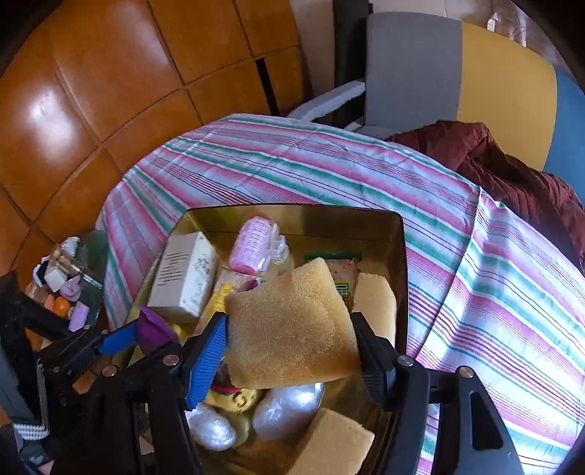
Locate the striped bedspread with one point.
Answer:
[494,292]

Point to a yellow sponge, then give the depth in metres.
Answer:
(289,329), 0.102 metres

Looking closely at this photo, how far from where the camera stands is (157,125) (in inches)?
25.33

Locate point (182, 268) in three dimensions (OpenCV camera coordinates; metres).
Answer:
(-0.114, 0.014, 0.226)

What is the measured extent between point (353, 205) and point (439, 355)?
21.5 cm

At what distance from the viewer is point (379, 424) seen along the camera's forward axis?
141 millimetres

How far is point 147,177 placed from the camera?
1.768 feet

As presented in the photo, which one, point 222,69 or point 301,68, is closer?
point 222,69

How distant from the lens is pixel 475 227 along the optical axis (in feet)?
0.73

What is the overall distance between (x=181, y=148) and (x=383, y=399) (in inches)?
29.36

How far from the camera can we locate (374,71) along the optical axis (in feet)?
1.98

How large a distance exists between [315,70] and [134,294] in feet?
4.65

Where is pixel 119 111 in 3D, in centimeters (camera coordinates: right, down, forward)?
(-58.9, -50.2, 49.5)

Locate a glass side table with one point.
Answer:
(97, 251)

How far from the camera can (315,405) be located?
144 millimetres

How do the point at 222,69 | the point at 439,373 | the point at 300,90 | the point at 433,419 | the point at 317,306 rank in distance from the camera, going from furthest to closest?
the point at 300,90 → the point at 222,69 → the point at 433,419 → the point at 317,306 → the point at 439,373

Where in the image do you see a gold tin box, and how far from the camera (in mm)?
(300, 215), 253 mm

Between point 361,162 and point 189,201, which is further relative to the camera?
point 189,201

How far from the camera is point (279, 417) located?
0.14 m

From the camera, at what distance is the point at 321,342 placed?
0.309 ft

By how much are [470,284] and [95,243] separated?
2.527ft
